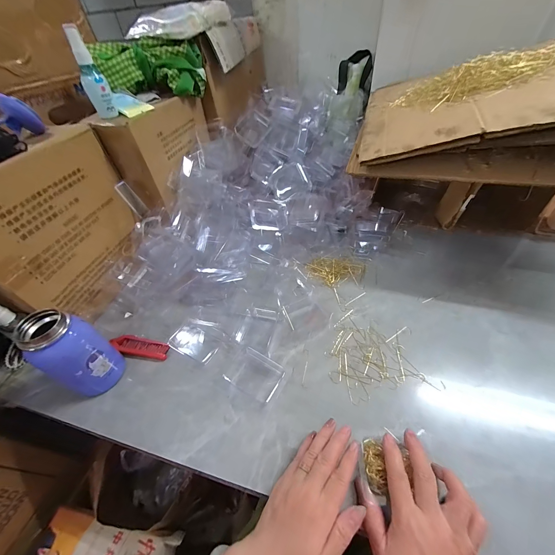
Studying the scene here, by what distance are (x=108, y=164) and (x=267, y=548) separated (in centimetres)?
62.8

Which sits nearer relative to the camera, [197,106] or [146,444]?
[146,444]

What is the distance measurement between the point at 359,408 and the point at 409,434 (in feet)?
0.225

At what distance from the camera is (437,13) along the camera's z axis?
63.5cm

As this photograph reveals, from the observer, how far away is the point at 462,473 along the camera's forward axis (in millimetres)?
295

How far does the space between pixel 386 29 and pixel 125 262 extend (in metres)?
0.833

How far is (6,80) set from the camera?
1.840ft

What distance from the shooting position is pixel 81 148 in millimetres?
463

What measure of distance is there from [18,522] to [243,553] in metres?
0.552

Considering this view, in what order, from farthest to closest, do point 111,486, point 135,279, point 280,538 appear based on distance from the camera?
point 111,486, point 135,279, point 280,538

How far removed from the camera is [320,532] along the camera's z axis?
232mm

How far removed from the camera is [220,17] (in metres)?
0.628

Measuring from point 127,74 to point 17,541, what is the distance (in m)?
0.938

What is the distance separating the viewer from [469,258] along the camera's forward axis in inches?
21.43

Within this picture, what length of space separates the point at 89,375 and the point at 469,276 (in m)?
0.681

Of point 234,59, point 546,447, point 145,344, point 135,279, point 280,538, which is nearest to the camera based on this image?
point 280,538

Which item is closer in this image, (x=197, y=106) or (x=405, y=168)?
(x=405, y=168)

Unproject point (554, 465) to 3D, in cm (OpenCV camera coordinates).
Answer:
(32.6, 22.2, 28.7)

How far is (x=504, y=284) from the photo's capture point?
0.494m

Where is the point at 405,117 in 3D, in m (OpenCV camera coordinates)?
(0.242, -0.299, 0.493)

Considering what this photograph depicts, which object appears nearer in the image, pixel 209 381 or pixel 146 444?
pixel 146 444

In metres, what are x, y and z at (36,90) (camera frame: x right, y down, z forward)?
(-0.489, -0.377, 0.551)

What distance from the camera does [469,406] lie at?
34.1cm
